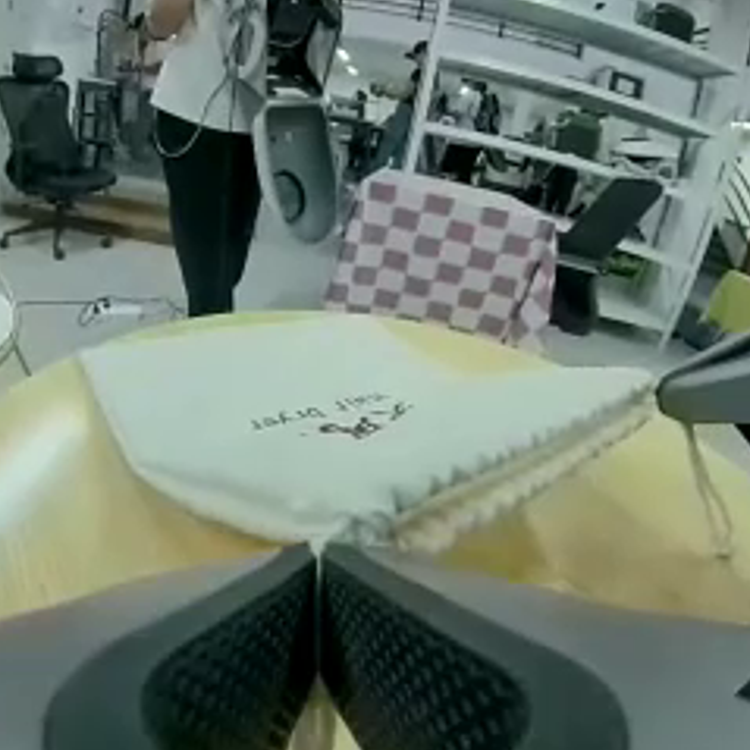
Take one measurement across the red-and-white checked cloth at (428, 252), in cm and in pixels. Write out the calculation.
Actual span ≈ 69.1 cm
Endpoints: (343, 236), (553, 277)
Apparent span = √((553 - 343)² + (277 - 236)²) = 214 px
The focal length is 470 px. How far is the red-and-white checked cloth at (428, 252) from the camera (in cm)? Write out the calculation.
Distance from the camera = focal length × actual span / apparent span = 470 × 69.1 / 214 = 151.8 cm
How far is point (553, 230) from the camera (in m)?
1.39
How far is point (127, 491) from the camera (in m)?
0.23
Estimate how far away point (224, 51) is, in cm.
124.2
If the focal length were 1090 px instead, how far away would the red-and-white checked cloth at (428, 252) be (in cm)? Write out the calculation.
Distance from the camera = focal length × actual span / apparent span = 1090 × 69.1 / 214 = 352.0 cm
